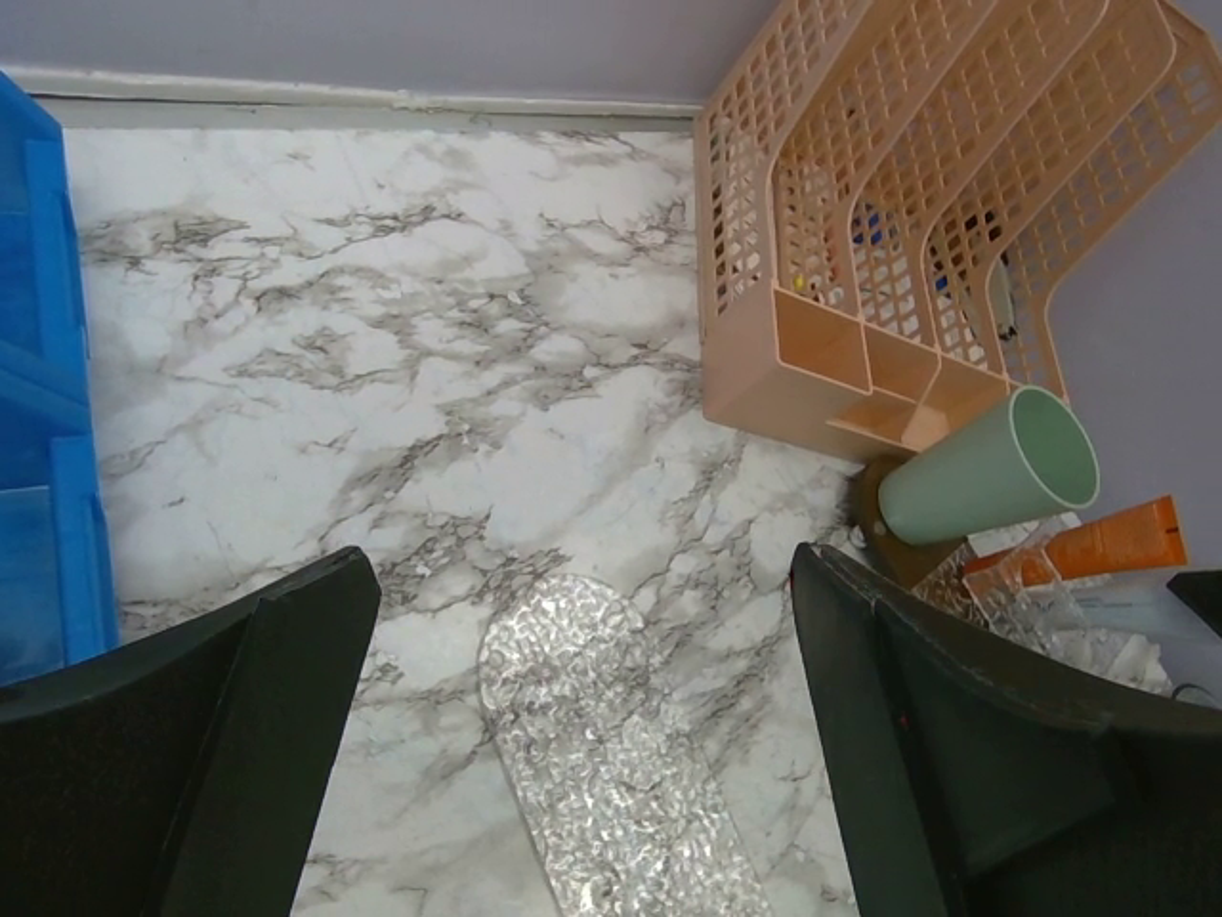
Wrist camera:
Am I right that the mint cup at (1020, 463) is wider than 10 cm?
no
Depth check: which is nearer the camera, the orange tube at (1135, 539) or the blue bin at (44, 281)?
blue bin
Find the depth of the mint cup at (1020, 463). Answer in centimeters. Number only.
45.9
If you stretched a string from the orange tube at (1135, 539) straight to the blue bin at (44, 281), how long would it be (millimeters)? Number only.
618
